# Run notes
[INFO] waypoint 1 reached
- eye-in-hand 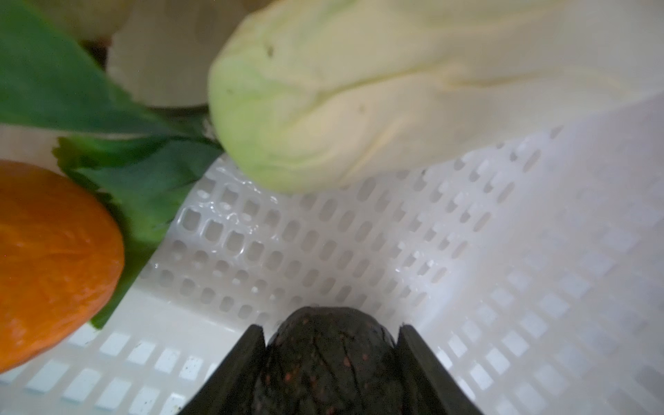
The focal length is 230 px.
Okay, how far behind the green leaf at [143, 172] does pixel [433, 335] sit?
2.4 in

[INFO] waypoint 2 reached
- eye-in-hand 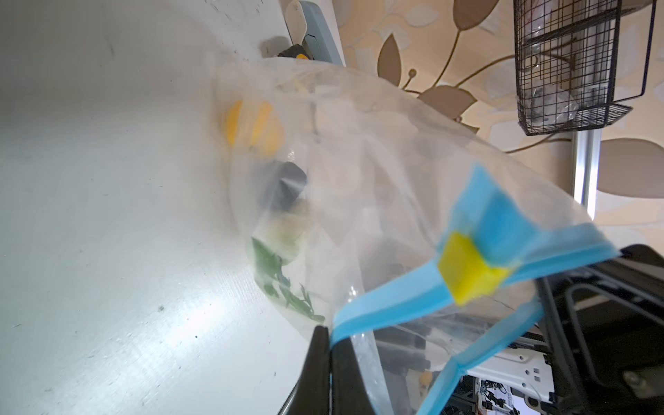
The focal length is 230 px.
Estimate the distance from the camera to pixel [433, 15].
18.4 in

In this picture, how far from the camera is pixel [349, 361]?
2.8 in

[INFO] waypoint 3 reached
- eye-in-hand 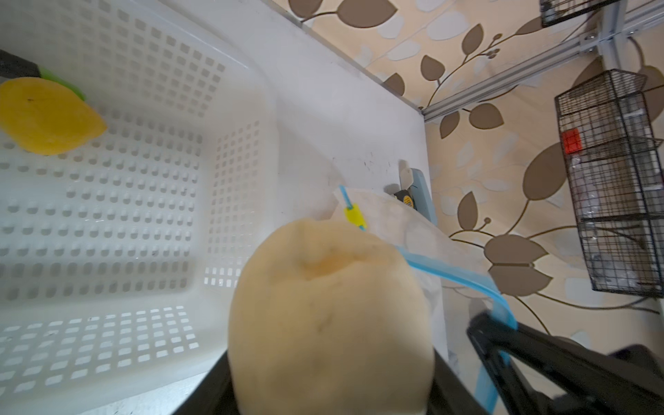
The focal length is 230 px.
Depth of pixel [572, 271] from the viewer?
21.2 in

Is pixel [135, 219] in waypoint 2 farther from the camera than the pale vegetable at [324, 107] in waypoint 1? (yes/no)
yes

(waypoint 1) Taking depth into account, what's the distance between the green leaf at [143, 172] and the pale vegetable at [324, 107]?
2.2 in

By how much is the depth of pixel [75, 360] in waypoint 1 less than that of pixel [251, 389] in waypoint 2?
7.9 in

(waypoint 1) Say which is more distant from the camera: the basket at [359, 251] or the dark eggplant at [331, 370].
the basket

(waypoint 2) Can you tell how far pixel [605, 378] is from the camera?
4.2 in

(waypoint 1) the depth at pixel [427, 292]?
5.0 in

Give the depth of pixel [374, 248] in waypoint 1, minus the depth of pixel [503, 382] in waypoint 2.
-10.0 in

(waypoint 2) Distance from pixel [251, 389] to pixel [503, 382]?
15.2 in

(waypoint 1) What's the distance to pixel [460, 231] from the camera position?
4.6 in

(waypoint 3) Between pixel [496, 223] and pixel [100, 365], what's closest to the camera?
pixel [100, 365]

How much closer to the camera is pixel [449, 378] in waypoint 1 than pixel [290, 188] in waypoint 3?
12.1 in

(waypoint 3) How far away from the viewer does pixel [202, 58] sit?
8.6 in

